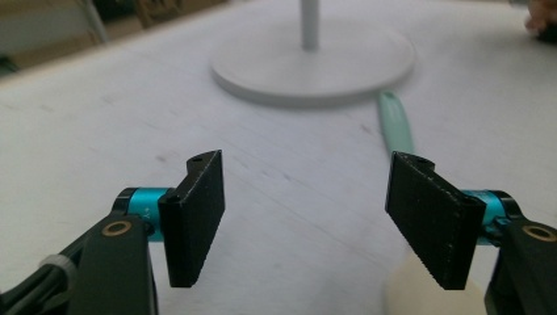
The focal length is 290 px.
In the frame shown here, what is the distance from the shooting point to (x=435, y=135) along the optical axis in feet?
0.640

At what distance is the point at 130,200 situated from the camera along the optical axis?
8.0 cm

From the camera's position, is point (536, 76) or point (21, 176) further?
point (536, 76)

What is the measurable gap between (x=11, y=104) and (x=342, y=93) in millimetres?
306

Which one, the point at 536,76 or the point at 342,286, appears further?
the point at 536,76

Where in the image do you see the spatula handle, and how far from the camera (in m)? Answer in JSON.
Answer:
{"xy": [396, 127], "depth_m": 0.197}

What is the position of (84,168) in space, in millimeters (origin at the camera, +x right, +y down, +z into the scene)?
(-131, 8, 192)

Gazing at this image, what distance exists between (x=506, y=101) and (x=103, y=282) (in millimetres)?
279

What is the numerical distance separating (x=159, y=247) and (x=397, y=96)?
20.7cm

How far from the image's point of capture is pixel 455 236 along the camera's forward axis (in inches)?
2.73

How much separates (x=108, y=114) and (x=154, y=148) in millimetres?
76

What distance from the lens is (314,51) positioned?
0.292m

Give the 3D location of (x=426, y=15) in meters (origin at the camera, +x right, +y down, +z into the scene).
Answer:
(0.206, -0.199, 0.395)

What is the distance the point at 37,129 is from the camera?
9.17 inches

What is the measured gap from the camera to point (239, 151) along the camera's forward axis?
195mm

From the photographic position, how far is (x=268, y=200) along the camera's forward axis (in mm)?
162

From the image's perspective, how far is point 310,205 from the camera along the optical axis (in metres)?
0.157

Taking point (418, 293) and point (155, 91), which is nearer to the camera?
point (418, 293)
